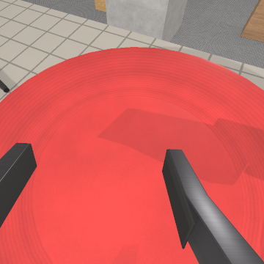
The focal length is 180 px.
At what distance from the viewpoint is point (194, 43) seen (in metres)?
1.659

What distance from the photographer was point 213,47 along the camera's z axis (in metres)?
1.636

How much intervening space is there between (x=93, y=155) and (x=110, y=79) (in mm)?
71

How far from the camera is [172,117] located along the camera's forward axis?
14.6 cm

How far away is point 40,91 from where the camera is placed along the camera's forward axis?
0.145 meters

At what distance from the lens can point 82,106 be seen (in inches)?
5.84

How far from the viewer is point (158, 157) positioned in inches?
5.06

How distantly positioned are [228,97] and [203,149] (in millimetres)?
49

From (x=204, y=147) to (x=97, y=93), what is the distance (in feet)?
0.313

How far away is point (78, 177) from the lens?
0.392 feet

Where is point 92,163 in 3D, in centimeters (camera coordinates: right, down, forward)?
(-2.8, 2.3, 12.5)

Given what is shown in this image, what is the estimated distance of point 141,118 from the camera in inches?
5.70

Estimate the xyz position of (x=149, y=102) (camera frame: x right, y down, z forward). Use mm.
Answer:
(14, -25, 153)

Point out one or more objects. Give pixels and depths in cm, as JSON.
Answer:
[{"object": "plate", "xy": [119, 157], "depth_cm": 12.8}]
